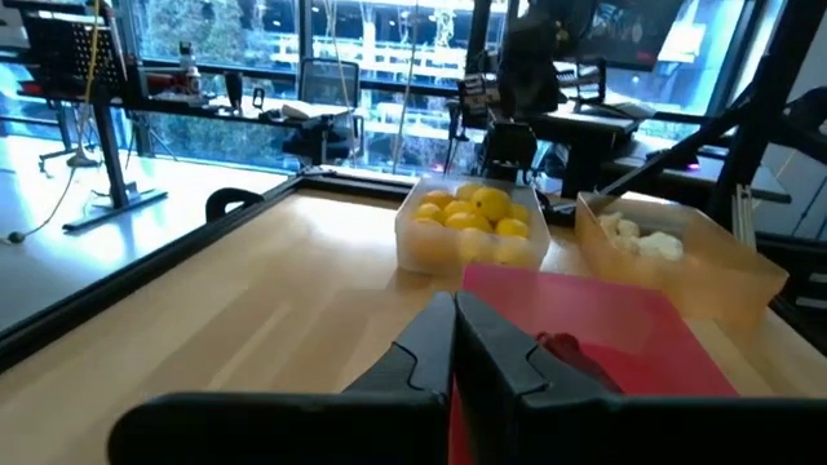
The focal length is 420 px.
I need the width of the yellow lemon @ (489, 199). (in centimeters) 5.6cm.
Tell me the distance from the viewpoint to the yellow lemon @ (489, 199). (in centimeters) 60.0cm.
